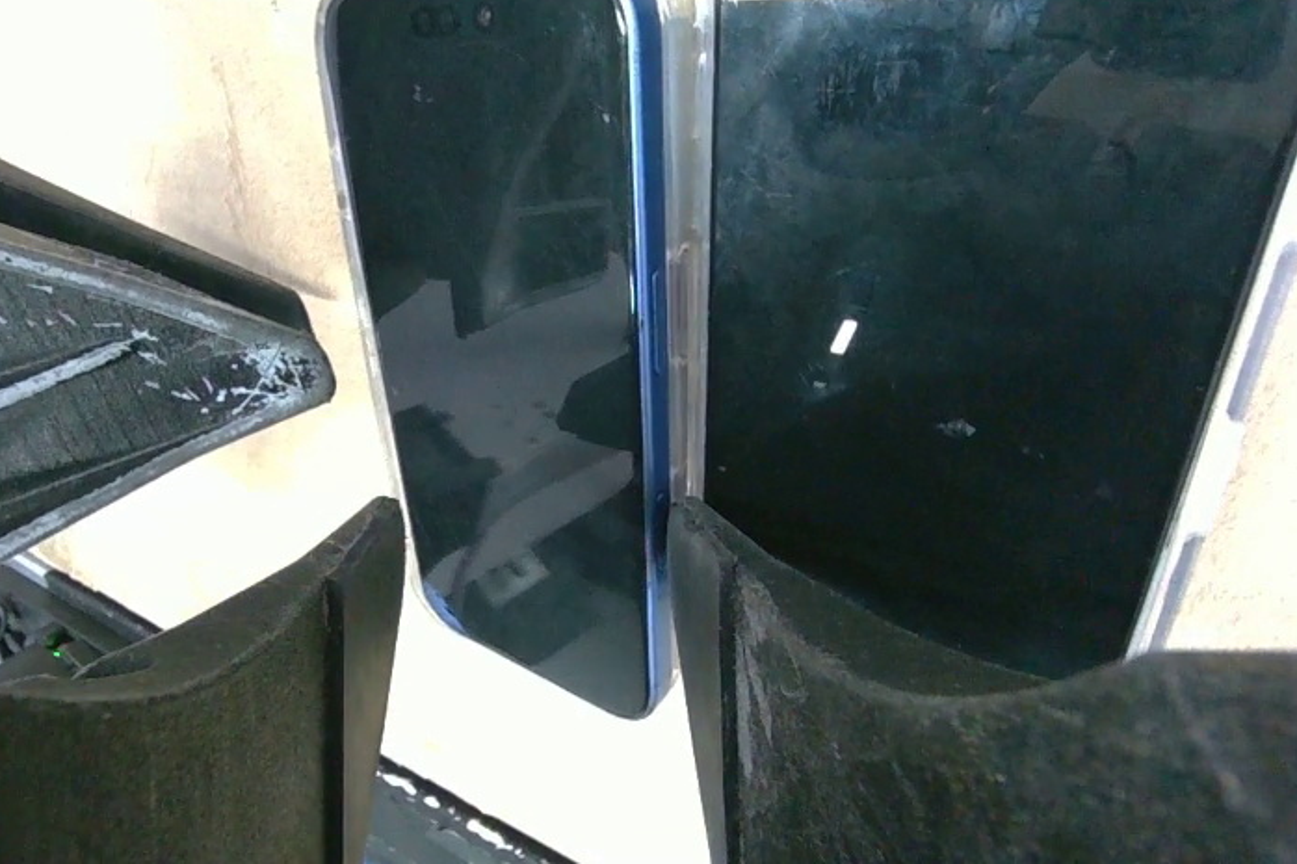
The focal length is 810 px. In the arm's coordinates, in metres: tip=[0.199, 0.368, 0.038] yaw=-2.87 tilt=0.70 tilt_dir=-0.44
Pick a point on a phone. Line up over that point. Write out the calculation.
Phone: at (487, 69)
Where the gripper would land: (562, 491)
Error right in the picture ≈ -0.013 m
Error up in the picture ≈ 0.074 m
Picture right, in the arm's axes = (cos(yaw), sin(yaw)) = (cos(-2.87), sin(-2.87)) = (-0.963, -0.268)
Picture up, in the arm's axes = (-sin(yaw), cos(yaw)) = (0.268, -0.963)
Move = error right × picture right + error up × picture up = -0.013 × (-0.963, -0.268) + 0.074 × (0.268, -0.963) = (0.032, -0.068) m
Goal = tip + move = (0.199, 0.368) + (0.032, -0.068) = (0.231, 0.300) m
Length of the move = √(0.032² + (-0.068)²) = 0.075 m
Lined up before moving (within 0.02 m)? 0.075 ≥ 0.02, so no
